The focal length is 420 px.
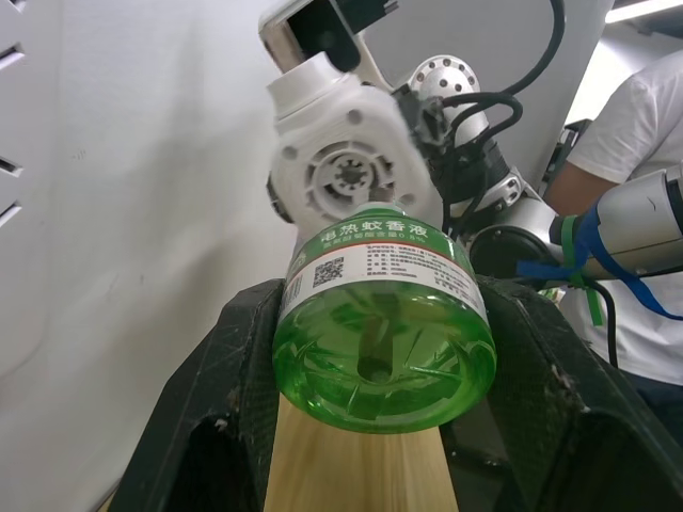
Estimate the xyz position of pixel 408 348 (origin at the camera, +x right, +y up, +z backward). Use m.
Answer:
(0.013, -0.018, -0.078)

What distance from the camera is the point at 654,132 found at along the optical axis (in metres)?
0.74

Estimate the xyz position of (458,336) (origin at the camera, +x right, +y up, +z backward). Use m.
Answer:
(0.022, -0.015, -0.075)

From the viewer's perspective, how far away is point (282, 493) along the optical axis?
0.34 m

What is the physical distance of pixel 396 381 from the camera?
0.08 metres

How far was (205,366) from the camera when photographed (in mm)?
64

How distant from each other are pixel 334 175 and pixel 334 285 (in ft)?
0.32

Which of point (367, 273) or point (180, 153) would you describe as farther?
point (180, 153)

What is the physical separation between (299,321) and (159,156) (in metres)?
0.18

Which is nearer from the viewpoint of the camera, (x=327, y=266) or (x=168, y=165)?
(x=327, y=266)

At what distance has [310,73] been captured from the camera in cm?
15.6

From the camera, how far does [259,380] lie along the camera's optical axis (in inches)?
2.77

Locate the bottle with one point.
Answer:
[385, 321]

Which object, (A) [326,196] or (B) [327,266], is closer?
(B) [327,266]

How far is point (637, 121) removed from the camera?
0.74 metres

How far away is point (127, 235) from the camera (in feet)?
0.73

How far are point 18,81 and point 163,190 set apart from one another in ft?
0.45

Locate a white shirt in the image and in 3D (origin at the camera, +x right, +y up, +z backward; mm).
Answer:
(642, 130), at (545, 212, -738)

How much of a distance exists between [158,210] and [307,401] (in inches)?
7.66
